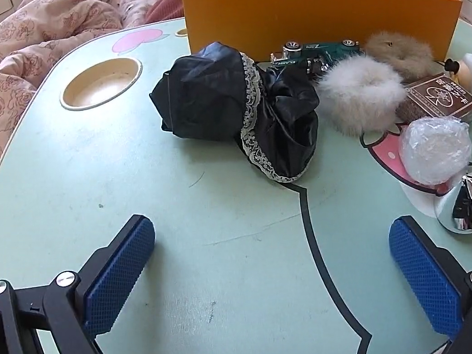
**narrower than 25 millimeters, the white fur scrunchie @ (361,93)?**
no

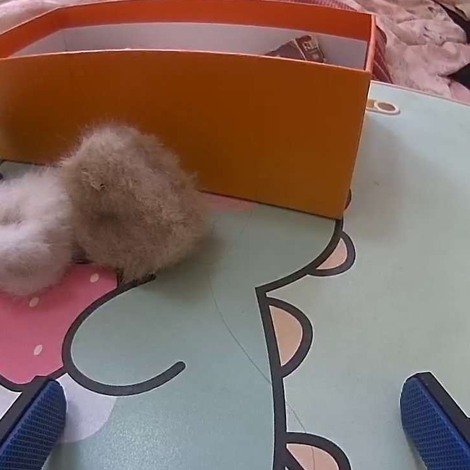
**narrower than 90 millimeters, the tan plush @ (138,209)?**
yes

